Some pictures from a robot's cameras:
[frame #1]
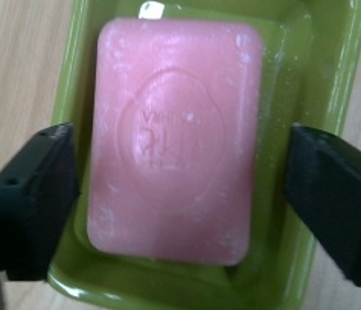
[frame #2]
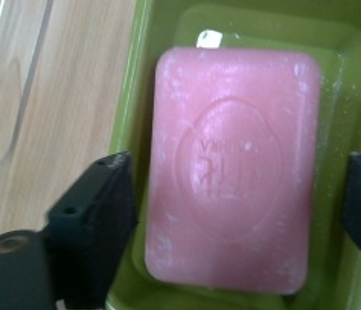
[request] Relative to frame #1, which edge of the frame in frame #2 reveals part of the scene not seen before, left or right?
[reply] left
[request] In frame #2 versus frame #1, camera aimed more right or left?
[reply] left
